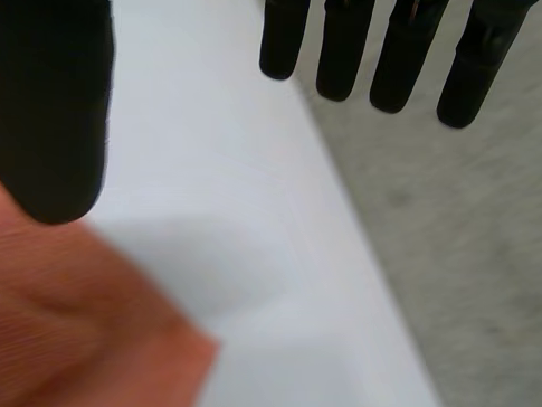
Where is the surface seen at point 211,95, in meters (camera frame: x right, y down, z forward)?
(-0.065, -0.119, 0.487)

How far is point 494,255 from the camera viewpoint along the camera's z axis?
542mm

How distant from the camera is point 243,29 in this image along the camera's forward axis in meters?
0.634

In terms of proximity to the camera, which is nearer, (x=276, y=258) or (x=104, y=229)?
(x=104, y=229)

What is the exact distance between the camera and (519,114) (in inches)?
20.48

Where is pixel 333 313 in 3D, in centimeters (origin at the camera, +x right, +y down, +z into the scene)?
(6.8, 12.0, 47.9)

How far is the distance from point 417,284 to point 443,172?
156 mm

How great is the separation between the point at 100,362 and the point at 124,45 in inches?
11.55

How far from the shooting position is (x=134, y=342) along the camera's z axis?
0.880ft

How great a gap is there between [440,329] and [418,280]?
2.76 inches

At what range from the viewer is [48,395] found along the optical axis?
20.8 cm

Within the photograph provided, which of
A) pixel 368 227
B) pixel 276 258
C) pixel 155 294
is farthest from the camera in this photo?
pixel 368 227

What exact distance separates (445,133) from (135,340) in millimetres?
467

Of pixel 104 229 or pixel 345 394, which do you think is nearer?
pixel 104 229

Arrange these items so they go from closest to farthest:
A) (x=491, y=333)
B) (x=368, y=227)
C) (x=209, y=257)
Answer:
(x=209, y=257) → (x=491, y=333) → (x=368, y=227)

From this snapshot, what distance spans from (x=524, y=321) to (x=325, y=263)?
25.4 centimetres

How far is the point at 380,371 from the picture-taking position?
500 millimetres

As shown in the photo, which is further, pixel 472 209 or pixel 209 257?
pixel 472 209

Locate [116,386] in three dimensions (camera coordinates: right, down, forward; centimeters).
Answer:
(-8.5, 10.1, 24.4)

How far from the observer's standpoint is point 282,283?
43.1 centimetres

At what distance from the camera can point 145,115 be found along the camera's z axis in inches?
15.28

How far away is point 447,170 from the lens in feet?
1.876

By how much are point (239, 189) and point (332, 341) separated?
0.183m
